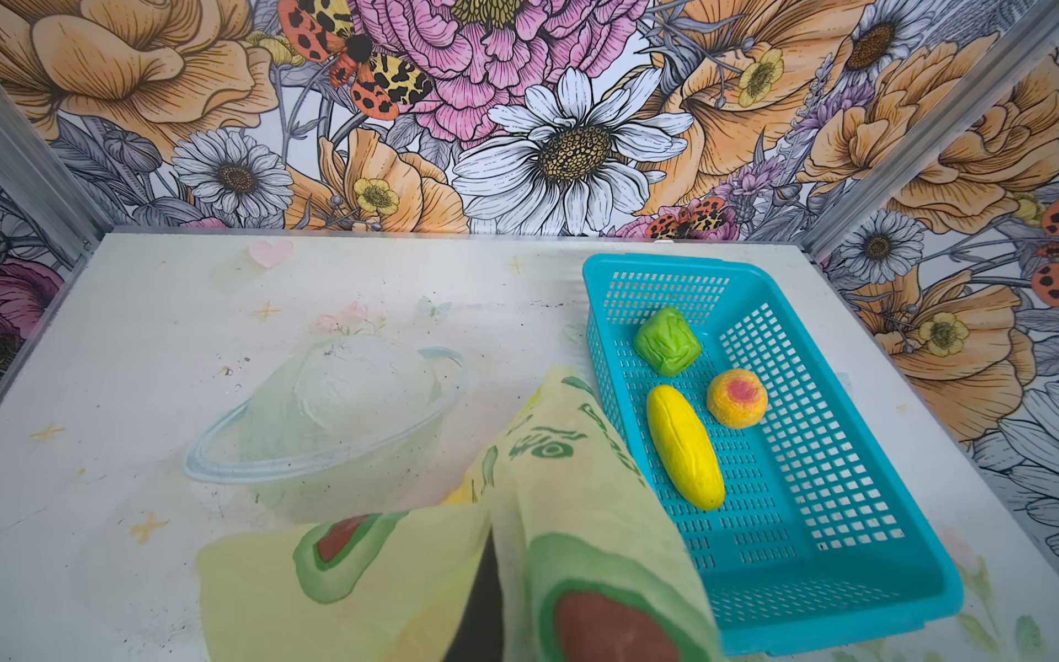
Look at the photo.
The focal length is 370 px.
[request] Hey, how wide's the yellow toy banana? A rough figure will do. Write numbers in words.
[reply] five centimetres
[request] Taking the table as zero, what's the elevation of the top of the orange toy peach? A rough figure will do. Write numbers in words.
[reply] six centimetres
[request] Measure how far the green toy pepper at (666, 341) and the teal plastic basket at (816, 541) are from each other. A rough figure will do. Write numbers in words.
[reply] twenty-four centimetres
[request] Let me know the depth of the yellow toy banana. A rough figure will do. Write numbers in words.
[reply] thirty-nine centimetres
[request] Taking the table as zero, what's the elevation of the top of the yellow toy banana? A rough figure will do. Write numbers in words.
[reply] six centimetres
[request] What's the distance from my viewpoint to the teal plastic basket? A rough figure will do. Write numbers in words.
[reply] thirty-nine centimetres
